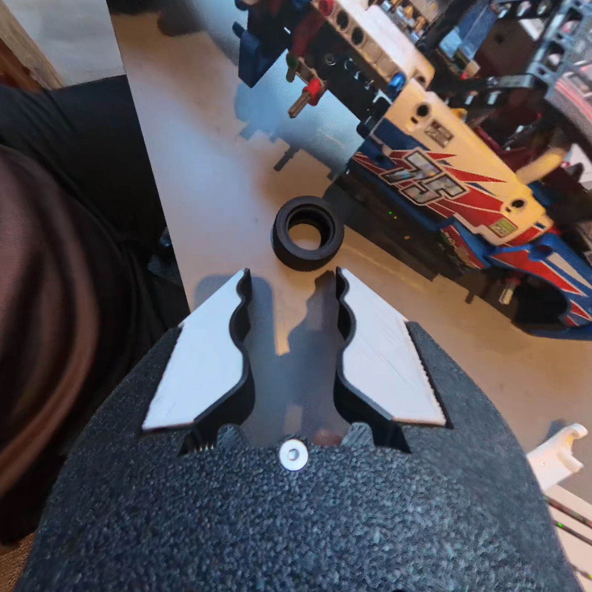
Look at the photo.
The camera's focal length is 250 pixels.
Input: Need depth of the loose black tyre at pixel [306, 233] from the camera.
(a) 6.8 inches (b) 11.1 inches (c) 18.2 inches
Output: a
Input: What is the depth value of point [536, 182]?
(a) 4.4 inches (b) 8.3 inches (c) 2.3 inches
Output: a
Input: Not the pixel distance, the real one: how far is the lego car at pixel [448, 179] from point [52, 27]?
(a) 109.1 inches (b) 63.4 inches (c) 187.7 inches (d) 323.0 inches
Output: b
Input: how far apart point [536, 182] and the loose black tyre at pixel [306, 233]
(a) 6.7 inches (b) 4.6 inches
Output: b
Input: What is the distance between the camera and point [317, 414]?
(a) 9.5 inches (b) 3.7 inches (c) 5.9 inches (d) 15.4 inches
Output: c
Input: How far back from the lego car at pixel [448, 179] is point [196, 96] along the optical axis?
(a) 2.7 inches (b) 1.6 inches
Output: a
